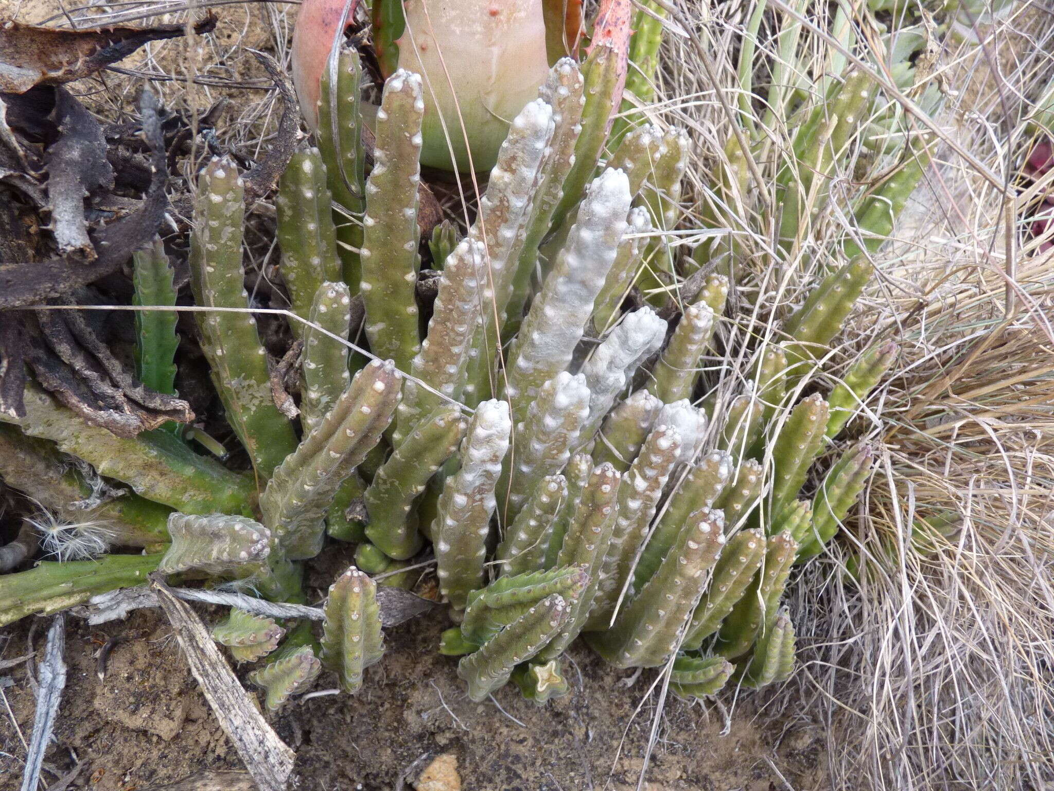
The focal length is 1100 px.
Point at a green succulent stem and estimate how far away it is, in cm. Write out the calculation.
Pixel: (234, 328)
Edges: (206, 167), (262, 477)
Span in pixels = √((262 - 206)² + (477 - 167)²) = 315 px
True span ≈ 11.6 cm
Distance = focal length × true span / span in pixels = 1100 × 11.6 / 315 = 40.5 cm
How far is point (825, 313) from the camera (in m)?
0.46
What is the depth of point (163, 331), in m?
0.41
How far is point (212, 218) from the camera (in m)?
0.38
